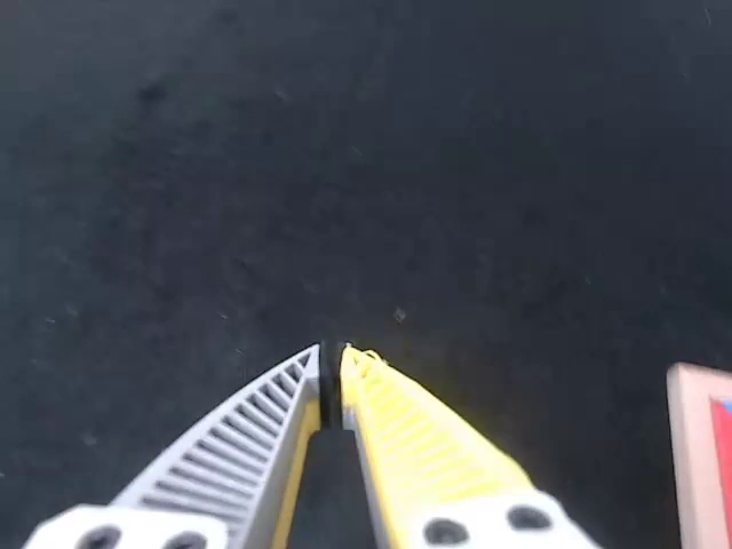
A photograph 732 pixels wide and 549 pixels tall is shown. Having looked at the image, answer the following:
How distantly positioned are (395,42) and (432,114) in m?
0.06

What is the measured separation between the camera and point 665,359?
7.68 inches

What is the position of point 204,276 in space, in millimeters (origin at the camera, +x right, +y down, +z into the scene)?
(-59, 3, 206)

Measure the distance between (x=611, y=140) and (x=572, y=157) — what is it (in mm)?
24

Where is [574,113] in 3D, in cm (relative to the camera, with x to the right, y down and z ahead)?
(11.0, -7.7, 26.0)

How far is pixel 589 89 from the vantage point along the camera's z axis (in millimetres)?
270

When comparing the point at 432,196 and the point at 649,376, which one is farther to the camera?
the point at 432,196

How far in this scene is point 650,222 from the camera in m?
0.23

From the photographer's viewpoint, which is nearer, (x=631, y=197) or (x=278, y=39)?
(x=631, y=197)

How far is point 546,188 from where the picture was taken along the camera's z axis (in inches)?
9.27

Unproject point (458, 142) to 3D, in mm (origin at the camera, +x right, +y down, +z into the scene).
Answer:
(50, -60, 248)

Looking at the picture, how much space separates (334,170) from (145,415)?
12.8cm

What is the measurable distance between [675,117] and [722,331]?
0.12 m

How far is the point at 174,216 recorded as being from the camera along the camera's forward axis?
0.22m

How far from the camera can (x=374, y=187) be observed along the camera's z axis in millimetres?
233

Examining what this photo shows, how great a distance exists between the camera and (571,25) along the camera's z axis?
29.7cm

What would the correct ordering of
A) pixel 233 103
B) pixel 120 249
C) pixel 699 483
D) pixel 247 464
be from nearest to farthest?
pixel 247 464 → pixel 699 483 → pixel 120 249 → pixel 233 103

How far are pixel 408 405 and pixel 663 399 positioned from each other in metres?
0.13

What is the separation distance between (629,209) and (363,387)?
0.576 ft

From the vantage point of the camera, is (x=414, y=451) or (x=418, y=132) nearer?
(x=414, y=451)

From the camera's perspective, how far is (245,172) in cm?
23.5

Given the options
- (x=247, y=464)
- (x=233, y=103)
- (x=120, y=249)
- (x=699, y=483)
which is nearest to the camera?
(x=247, y=464)

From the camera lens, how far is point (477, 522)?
71 millimetres
